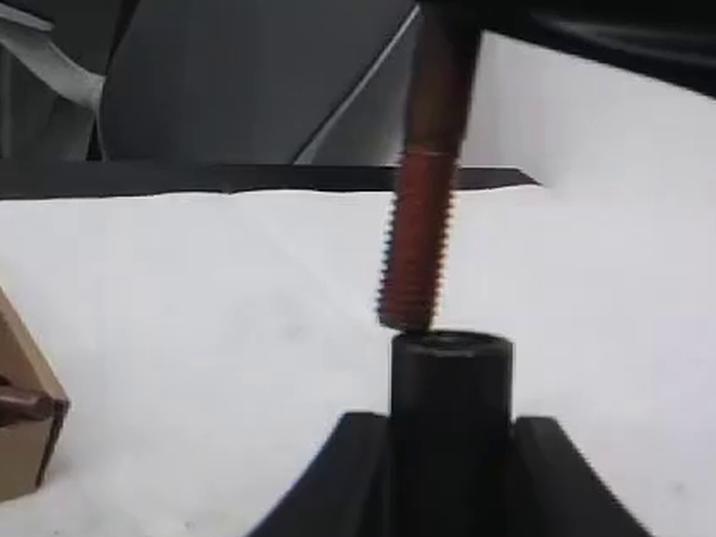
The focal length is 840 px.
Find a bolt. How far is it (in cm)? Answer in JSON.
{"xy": [421, 221], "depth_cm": 11.6}
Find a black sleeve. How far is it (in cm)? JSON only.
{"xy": [451, 394], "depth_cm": 10.7}
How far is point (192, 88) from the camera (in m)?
1.024
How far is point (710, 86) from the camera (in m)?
0.104
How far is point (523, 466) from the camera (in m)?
0.100
